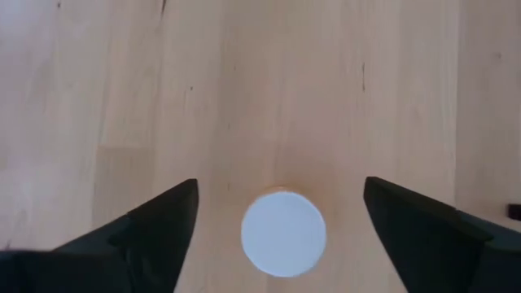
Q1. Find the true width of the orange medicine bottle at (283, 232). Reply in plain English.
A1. To grasp the orange medicine bottle at (283, 232), the gripper must open about 4.5 centimetres.

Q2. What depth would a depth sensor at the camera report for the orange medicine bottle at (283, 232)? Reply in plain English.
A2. The distance from the camera to the orange medicine bottle at (283, 232) comes out to 13.9 centimetres.

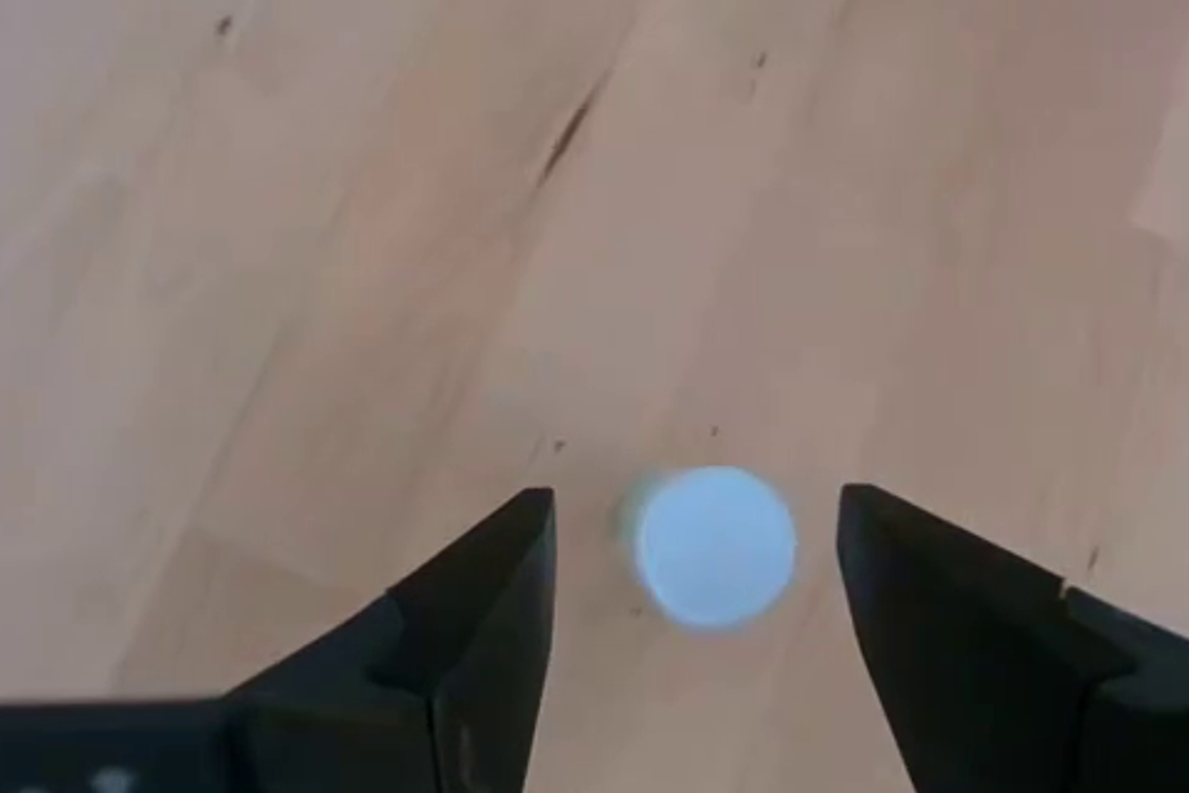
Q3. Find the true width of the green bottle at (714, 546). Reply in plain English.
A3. To grasp the green bottle at (714, 546), the gripper must open about 2.8 centimetres.

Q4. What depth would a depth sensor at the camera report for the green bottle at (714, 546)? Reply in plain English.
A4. The distance from the camera to the green bottle at (714, 546) comes out to 13.3 centimetres.

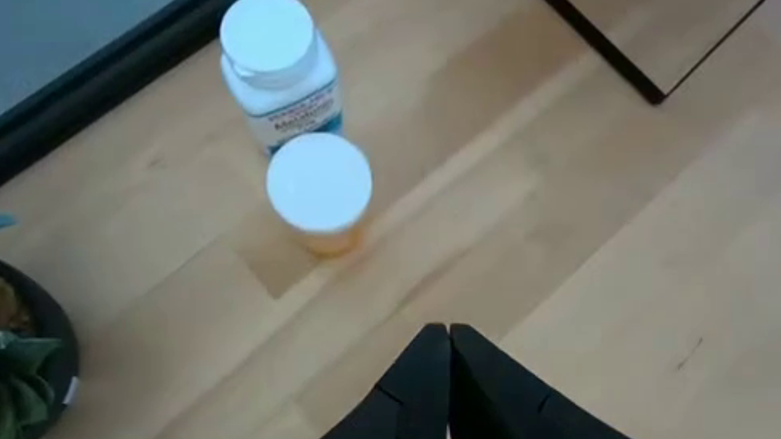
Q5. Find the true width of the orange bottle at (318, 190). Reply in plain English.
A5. To grasp the orange bottle at (318, 190), the gripper must open about 4.5 centimetres.

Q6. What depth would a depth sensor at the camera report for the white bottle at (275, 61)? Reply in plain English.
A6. The distance from the camera to the white bottle at (275, 61) comes out to 21.5 centimetres.

